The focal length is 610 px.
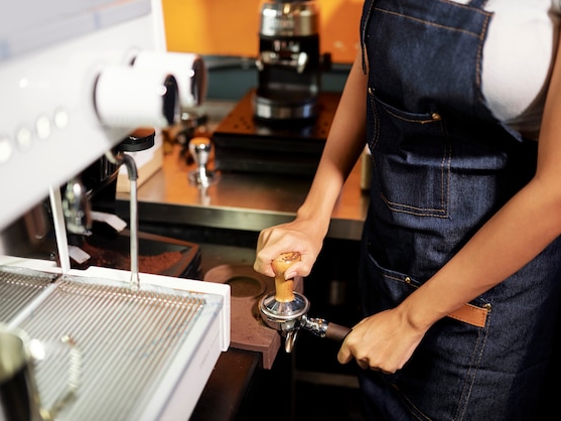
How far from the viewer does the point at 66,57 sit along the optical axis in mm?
567

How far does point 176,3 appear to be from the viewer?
72.7 inches

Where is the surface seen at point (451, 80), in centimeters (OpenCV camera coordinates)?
(24, -18, 84)

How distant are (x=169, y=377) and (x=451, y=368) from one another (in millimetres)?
561

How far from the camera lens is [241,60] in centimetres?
192

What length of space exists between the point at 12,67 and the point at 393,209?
676 mm

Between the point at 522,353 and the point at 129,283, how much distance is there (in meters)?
0.67

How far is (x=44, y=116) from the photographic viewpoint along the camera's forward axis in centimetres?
55

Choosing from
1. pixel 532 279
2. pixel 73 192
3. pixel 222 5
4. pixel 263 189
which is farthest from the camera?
pixel 222 5

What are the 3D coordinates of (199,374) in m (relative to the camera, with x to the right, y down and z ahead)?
(-0.10, 0.20, 0.75)

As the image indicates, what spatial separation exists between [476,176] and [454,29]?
0.23 m

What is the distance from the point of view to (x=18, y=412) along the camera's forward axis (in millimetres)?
550

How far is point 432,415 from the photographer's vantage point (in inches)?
43.2

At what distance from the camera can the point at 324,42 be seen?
1828mm

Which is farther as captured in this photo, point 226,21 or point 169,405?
point 226,21

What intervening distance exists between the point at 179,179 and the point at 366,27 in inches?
28.9

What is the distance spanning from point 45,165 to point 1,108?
3.3 inches

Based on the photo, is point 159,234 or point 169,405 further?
point 159,234

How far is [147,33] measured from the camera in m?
0.71

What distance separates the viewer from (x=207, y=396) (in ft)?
2.78

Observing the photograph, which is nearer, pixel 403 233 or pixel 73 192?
pixel 73 192

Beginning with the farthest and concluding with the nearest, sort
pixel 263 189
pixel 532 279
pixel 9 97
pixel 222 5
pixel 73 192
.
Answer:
pixel 222 5 > pixel 263 189 > pixel 532 279 > pixel 73 192 > pixel 9 97

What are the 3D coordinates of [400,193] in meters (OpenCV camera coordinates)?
(0.20, -0.03, 1.00)
